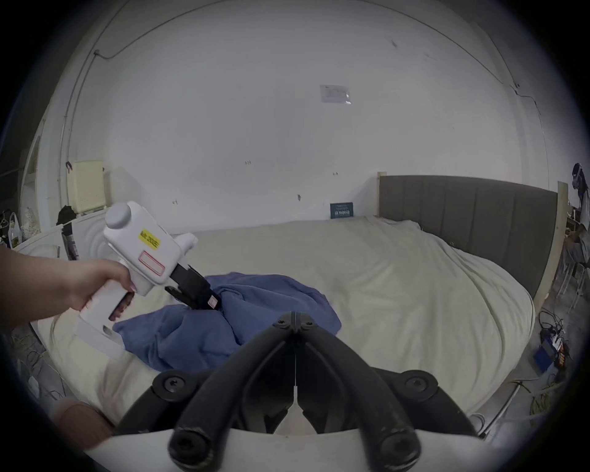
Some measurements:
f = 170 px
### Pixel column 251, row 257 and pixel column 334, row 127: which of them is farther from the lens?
pixel column 334, row 127

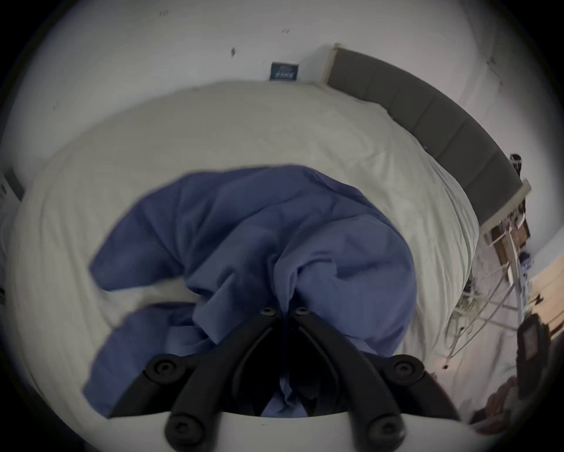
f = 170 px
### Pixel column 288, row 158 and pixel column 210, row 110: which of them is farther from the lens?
pixel column 210, row 110

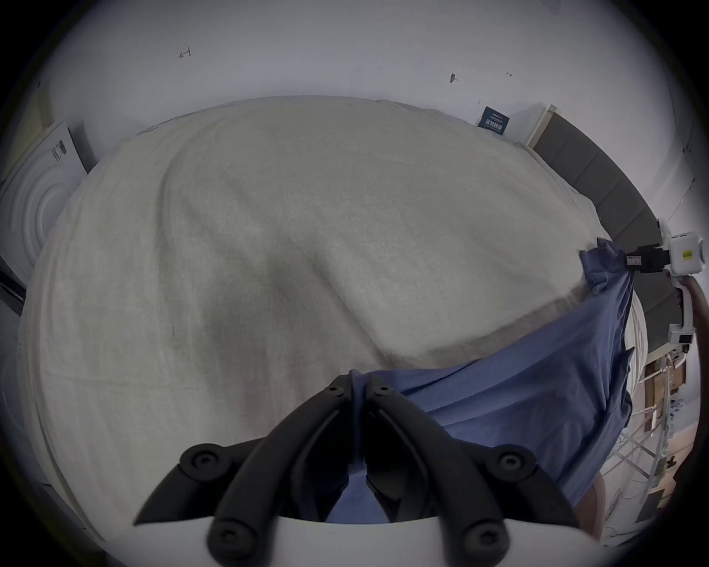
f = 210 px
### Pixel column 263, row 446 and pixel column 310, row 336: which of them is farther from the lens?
pixel column 310, row 336

